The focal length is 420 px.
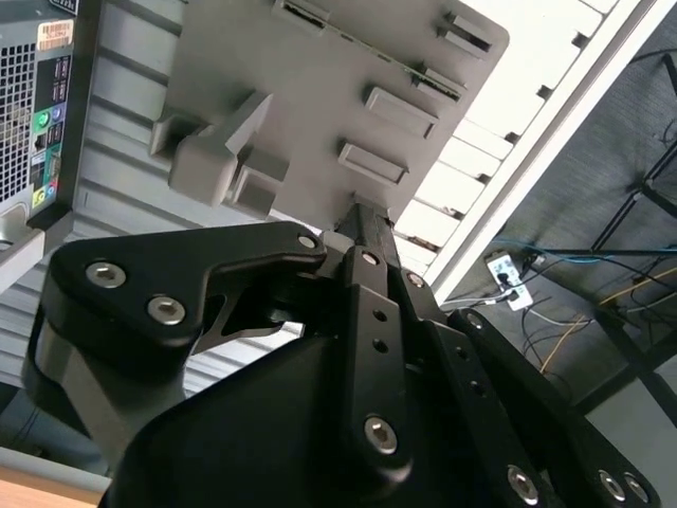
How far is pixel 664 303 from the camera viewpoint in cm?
138.9

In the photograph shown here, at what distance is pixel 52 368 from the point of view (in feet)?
0.255

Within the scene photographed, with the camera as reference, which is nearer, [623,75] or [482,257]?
[623,75]

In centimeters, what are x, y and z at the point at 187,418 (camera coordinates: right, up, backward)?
(-2.2, -2.5, -6.1)

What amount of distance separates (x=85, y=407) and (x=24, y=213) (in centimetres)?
33.3

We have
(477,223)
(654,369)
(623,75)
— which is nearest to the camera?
(477,223)

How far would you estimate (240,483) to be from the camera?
0.057m

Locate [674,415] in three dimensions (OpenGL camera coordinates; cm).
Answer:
(85.4, -41.7, -105.0)

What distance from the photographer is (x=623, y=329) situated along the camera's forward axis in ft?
4.756

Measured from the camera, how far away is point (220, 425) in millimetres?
63

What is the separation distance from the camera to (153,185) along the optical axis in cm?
37.6

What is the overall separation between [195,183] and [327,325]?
141 mm

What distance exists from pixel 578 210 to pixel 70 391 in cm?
143.7

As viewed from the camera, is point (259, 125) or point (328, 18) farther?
point (259, 125)

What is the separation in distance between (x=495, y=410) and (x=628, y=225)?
1465 millimetres

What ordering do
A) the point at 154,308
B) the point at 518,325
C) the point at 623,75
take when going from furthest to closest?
the point at 518,325
the point at 623,75
the point at 154,308

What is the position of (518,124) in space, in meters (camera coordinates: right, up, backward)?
(0.146, 0.102, -0.335)

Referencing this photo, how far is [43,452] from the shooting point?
1.866 meters

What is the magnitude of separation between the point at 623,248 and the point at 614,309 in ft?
0.784

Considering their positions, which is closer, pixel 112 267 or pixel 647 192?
pixel 112 267

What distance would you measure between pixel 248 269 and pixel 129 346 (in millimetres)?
34

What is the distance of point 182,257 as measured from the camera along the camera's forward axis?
88 millimetres

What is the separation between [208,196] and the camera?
0.219m
